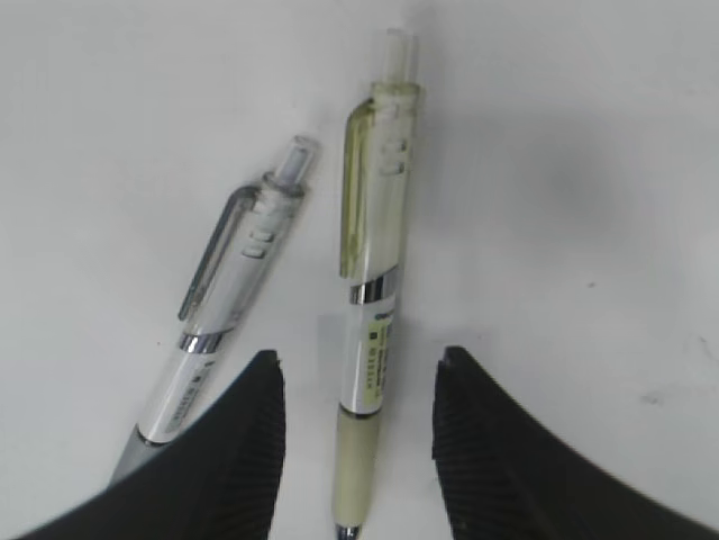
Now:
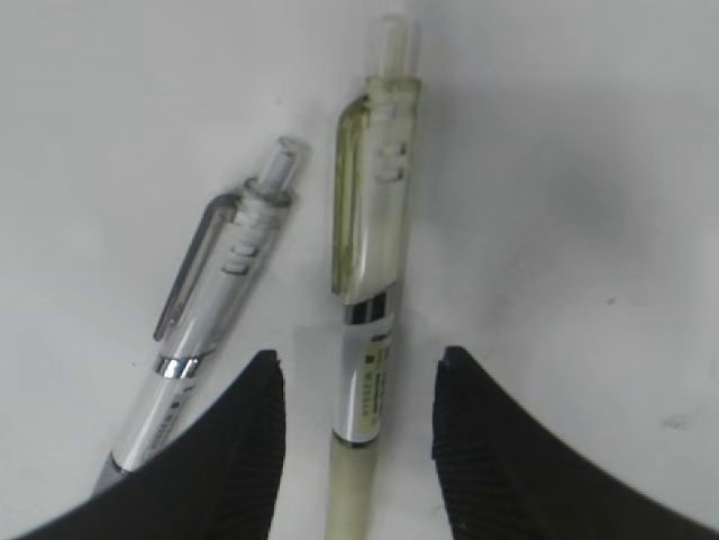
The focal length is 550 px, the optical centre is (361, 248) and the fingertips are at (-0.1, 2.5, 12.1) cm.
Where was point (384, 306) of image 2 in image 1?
[387, 287]
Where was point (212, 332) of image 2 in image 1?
[232, 311]
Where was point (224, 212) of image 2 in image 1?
[244, 202]
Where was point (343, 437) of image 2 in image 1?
[348, 408]
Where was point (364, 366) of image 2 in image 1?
[368, 342]
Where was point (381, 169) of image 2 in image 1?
[384, 163]
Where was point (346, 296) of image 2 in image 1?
[352, 279]
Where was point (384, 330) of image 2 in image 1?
[386, 309]
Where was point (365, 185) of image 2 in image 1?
[370, 177]
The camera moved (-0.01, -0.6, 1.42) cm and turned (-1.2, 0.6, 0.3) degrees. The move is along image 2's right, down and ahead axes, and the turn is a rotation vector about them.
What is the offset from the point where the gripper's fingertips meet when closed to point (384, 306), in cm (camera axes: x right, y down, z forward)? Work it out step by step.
In image 1: (387, 287)
Lens distortion: small
Corrected for the turn = (387, 287) rotated by (1.2, -0.6, -0.3) degrees = (381, 275)
Disparity in y = 275 - 306 = -31 px
Pixels from centre = 275 - 248 = 27 px
Depth = (focal length · move down - pixels from centre · move ahead) / disparity = (550 · (-0.6) - 27 · 1.42) / (-31) = (-330 - 38.34) / (-31) = -368.34 / (-31) = 11.9 cm
Right of the camera = (x - centre x) · depth / focal length = (384 - 361) · 11.9 / 550 = 0.5 cm
Down from the camera = (y - centre y) · depth / focal length = (306 - 248) · 11.9 / 550 = 1.3 cm
From the fingertips = (right, down, depth) - fingertips = (0.5, 1.3, 11.9) - (-0.1, 2.5, 12.1) = (0.6, -1.2, -0.2) cm
If I closed now, would that point be between the fingertips? maybe
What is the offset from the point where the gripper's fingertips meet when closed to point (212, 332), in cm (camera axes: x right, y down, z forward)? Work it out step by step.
In image 1: (232, 311)
Lens distortion: small
Corrected for the turn = (232, 311) rotated by (1.2, -0.6, -0.3) degrees = (227, 300)
Disparity in y = 300 - 332 = -32 px
Pixels from centre = 300 - 248 = 52 px
Depth = (focal length · move down - pixels from centre · move ahead) / disparity = (550 · (-0.6) - 52 · 1.42) / (-32) = (-330 - 73.84) / (-32) = -403.84 / (-32) = 12.6 cm
Right of the camera = (x - centre x) · depth / focal length = (212 - 361) · 12.6 / 550 = -3.4 cm
Down from the camera = (y - centre y) · depth / focal length = (332 - 248) · 12.6 / 550 = 1.9 cm
From the fingertips = (right, down, depth) - fingertips = (-3.4, 1.9, 12.6) - (-0.1, 2.5, 12.1) = (-3.3, -0.6, 0.5) cm
If I closed now, would that point be between the fingertips? maybe
